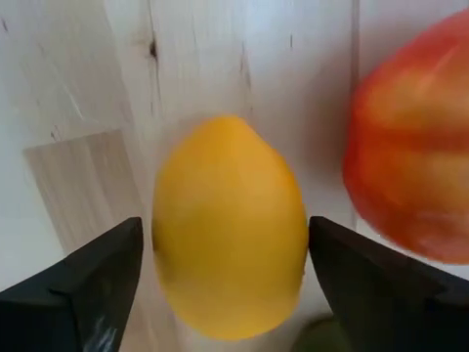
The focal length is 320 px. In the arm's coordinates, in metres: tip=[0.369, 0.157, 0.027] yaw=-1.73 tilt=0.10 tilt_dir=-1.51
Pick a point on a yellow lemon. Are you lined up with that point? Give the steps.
Yellow lemon: at (229, 225)
Spot straight below the gripper: (227, 231)
Offset right in the image ≈ -0.003 m
Offset up in the image ≈ 0.012 m
Image right, in the arm's axes = (cos(yaw), sin(yaw)) = (cos(-1.73), sin(-1.73)) = (-0.159, -0.987)
Image up, in the arm's axes = (-sin(yaw), cos(yaw)) = (0.987, -0.159)
Move = offset right * image right + offset up * image up = -0.003 * (-0.159, -0.987) + 0.012 * (0.987, -0.159) = (0.012, 0.001) m
Target = tip + move = (0.369, 0.157) + (0.012, 0.001) = (0.381, 0.158) m
Length of the move = sqrt(0.012^2 + 0.001^2) = 0.012 m
Lined up (within 0.02 m)? 0.012 < 0.02, so yes
